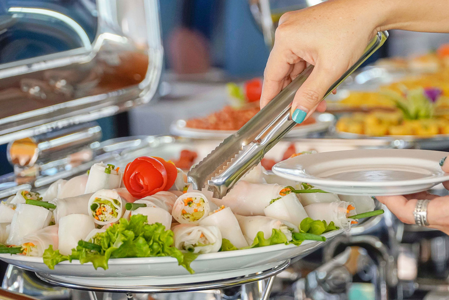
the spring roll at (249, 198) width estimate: 33 mm.
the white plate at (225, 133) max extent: 306 mm.
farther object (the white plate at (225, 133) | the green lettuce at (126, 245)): The white plate.
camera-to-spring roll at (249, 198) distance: 756 mm.
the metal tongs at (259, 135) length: 229 mm.
